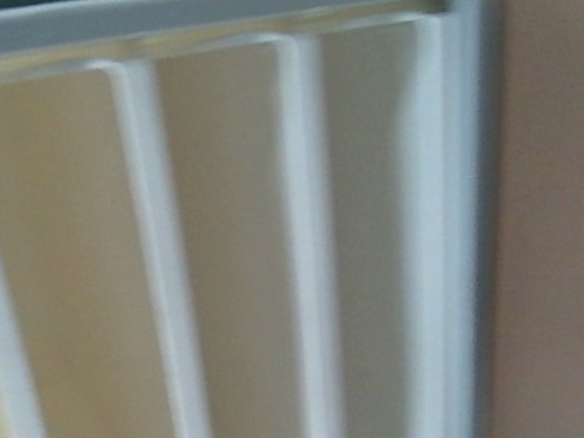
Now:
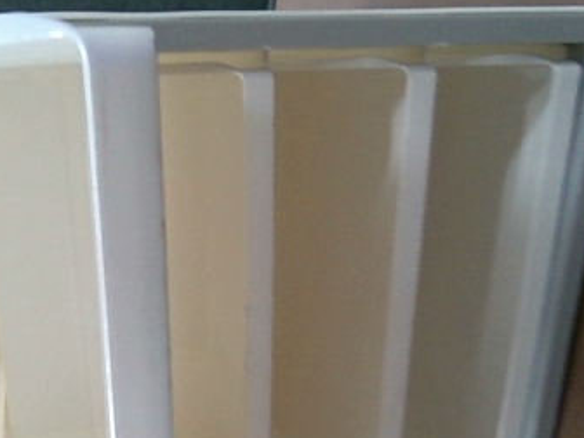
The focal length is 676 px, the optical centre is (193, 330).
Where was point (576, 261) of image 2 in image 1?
[477, 210]
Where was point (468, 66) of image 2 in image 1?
[343, 29]
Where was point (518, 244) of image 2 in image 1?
[419, 201]
